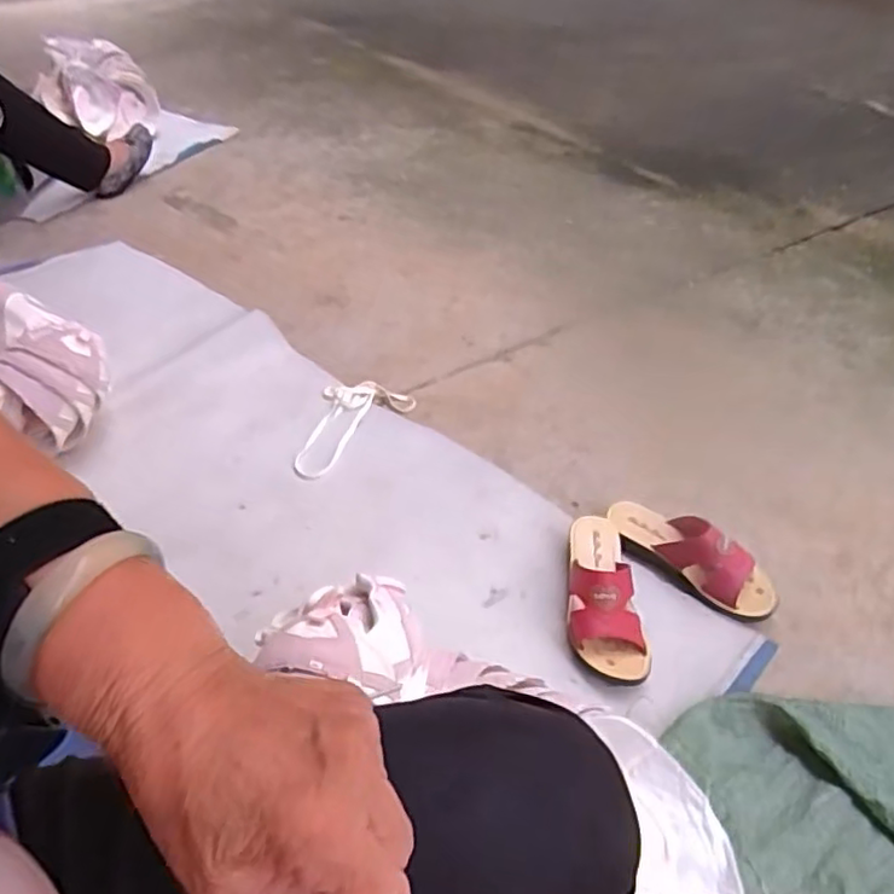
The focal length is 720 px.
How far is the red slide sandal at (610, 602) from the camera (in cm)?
86.4
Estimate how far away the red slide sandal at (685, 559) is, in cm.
91.9
